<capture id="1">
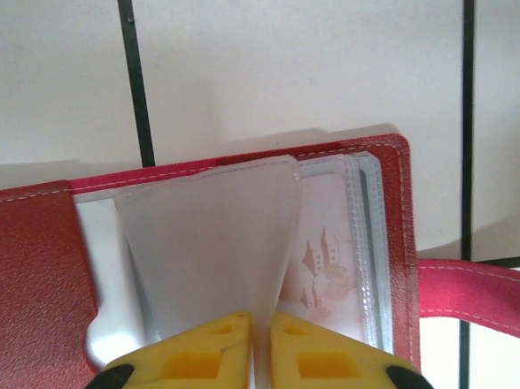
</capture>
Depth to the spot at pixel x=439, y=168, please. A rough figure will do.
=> Approximately 11 centimeters.
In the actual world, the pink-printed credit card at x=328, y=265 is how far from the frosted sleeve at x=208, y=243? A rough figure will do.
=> Approximately 4 centimeters.
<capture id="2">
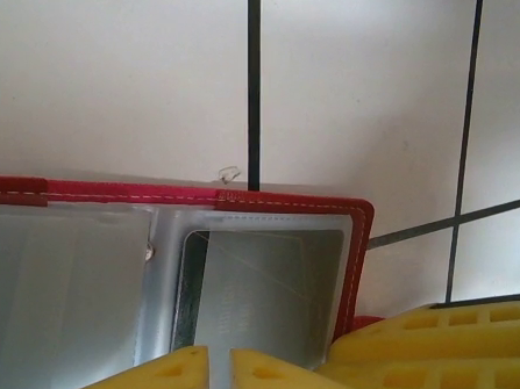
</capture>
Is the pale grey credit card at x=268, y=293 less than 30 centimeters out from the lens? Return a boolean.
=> True
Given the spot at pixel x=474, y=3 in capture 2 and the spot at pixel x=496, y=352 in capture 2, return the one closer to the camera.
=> The spot at pixel x=496, y=352 in capture 2.
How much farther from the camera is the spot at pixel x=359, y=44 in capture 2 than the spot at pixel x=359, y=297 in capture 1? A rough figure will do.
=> 4 centimeters.
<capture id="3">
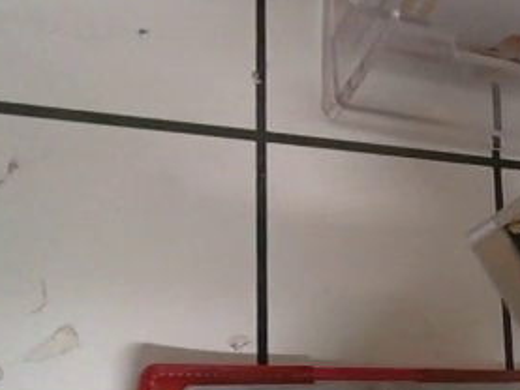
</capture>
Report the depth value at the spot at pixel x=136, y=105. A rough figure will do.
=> Approximately 24 centimeters.
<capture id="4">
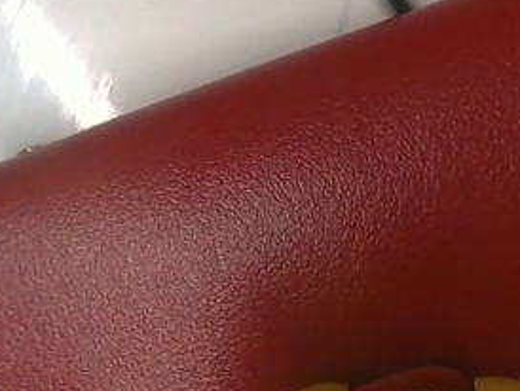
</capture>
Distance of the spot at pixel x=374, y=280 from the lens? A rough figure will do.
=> Approximately 9 centimeters.
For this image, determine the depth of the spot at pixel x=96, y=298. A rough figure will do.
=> Approximately 10 centimeters.
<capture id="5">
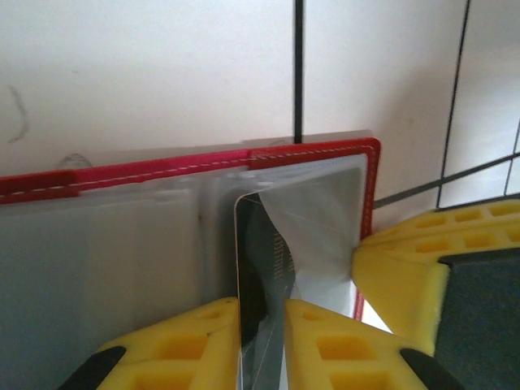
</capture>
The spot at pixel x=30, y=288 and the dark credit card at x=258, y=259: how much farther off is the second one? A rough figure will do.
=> Approximately 3 centimeters.
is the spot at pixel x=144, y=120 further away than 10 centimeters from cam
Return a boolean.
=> False
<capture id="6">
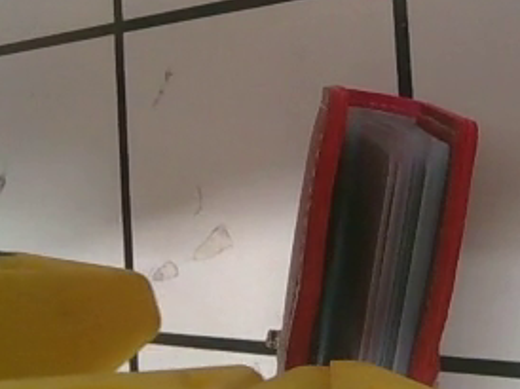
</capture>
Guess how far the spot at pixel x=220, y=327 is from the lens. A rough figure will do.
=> Approximately 23 centimeters.
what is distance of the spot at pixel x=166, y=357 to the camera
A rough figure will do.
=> Approximately 24 centimeters.
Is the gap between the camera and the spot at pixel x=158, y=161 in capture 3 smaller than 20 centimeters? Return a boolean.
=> False
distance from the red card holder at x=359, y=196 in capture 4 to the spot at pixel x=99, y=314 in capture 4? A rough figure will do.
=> Approximately 4 centimeters.
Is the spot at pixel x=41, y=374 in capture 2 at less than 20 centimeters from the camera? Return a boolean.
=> True
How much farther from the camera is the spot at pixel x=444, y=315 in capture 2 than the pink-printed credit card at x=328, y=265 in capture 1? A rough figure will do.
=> 4 centimeters.
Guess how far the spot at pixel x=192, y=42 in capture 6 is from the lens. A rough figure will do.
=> Approximately 23 centimeters.
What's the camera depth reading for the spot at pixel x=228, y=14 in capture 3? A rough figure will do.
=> Approximately 26 centimeters.
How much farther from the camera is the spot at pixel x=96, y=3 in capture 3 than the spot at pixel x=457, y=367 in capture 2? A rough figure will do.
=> 13 centimeters.
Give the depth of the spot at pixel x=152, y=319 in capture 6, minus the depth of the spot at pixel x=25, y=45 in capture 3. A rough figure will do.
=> -6 centimeters.
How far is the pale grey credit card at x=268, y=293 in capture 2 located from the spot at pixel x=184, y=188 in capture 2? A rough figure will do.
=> Approximately 4 centimeters.
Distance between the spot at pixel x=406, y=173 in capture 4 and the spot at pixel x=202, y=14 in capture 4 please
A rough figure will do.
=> Approximately 4 centimeters.
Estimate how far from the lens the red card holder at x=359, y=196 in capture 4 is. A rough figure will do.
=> Approximately 9 centimeters.
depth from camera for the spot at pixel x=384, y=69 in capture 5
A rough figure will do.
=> Approximately 12 centimeters.
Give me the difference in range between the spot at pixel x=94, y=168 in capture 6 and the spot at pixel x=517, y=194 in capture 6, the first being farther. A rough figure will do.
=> Approximately 8 centimeters.
